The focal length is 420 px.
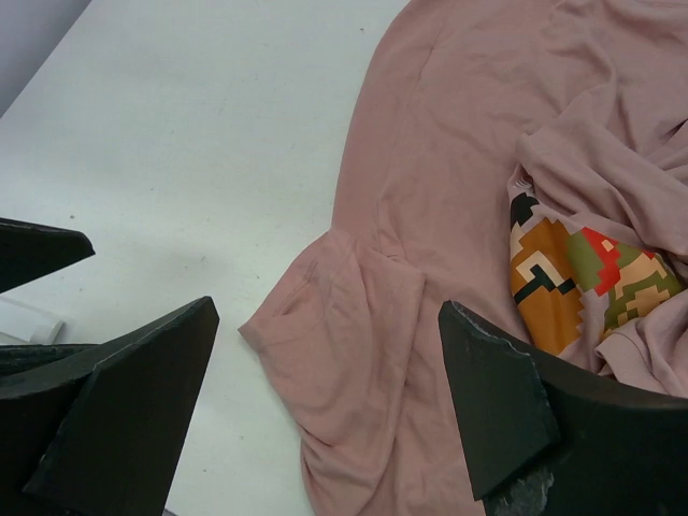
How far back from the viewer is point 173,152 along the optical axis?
49.5 cm

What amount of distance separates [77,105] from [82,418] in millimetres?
651

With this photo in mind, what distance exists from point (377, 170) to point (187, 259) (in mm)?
210

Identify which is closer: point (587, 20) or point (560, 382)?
point (560, 382)

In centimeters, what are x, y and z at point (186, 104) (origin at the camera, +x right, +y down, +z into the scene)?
(-19.8, -20.0, 52.5)

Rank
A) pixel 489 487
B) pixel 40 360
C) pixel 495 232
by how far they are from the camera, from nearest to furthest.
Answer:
pixel 489 487
pixel 40 360
pixel 495 232

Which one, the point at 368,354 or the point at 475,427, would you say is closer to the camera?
the point at 475,427

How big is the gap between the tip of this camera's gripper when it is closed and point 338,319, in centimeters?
19.5

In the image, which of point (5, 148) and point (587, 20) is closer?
point (587, 20)

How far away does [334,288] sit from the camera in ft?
1.143

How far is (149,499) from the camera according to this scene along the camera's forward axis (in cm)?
10.2

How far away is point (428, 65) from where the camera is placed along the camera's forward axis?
0.452 m

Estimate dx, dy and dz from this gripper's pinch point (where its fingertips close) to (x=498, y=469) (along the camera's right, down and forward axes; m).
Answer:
(0.042, 0.031, -0.053)

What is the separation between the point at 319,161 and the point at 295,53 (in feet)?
0.580

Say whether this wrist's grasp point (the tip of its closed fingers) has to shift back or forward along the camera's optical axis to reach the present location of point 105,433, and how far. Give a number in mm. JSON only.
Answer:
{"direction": "back", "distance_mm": 66}

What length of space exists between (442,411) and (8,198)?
58.5 cm

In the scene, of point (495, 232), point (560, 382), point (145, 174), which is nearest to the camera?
point (560, 382)

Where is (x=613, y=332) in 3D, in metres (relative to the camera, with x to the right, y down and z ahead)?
(0.173, 0.044, 0.268)

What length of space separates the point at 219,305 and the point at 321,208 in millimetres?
134

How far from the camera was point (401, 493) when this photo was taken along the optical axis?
0.960 ft

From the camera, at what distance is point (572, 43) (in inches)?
16.41

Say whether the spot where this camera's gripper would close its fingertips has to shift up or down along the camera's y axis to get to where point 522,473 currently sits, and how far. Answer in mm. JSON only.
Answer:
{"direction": "down", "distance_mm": 25}

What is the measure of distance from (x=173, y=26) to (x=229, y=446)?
22.90 inches

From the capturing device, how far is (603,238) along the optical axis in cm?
27.0

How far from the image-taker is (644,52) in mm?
392

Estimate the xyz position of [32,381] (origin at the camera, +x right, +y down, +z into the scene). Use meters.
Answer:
(-0.057, 0.021, 0.076)

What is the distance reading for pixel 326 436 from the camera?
0.316 m
